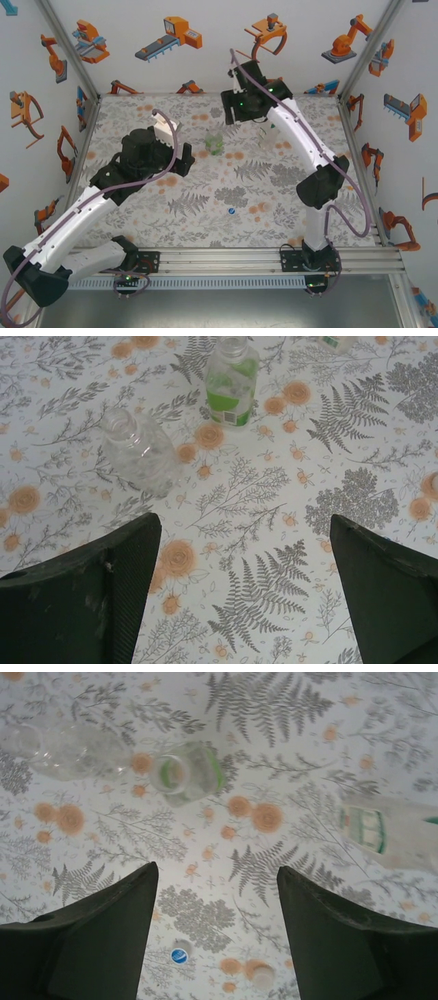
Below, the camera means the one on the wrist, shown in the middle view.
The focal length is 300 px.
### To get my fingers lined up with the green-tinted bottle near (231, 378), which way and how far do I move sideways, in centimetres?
left 1.4cm

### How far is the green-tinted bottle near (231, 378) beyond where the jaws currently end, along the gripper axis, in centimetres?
approx. 20.4cm

